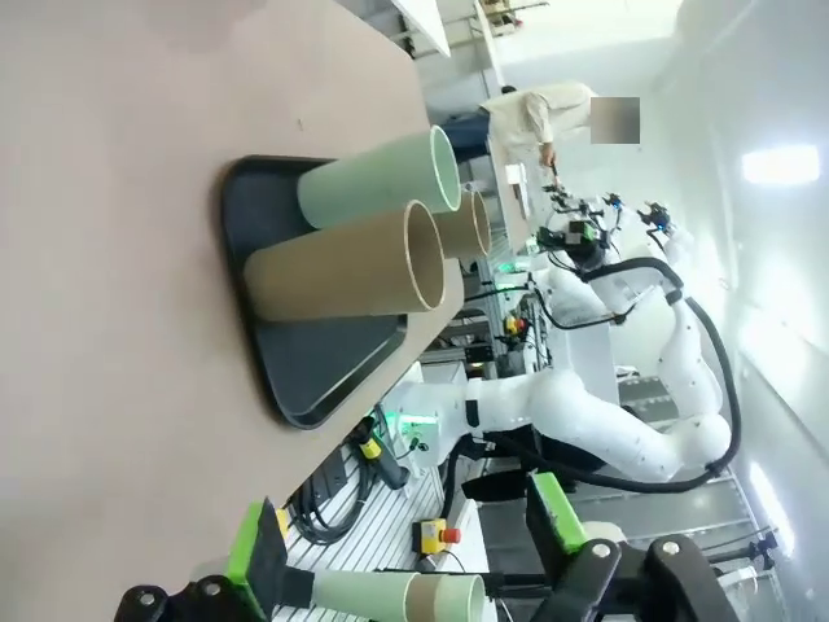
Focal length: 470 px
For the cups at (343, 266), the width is 7 cm.
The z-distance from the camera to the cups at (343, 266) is 33 cm.
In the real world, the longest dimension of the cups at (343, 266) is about 17 cm.
